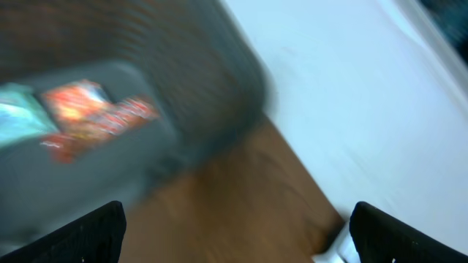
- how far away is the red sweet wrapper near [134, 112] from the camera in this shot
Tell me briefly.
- About 438mm.
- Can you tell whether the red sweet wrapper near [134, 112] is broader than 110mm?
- no
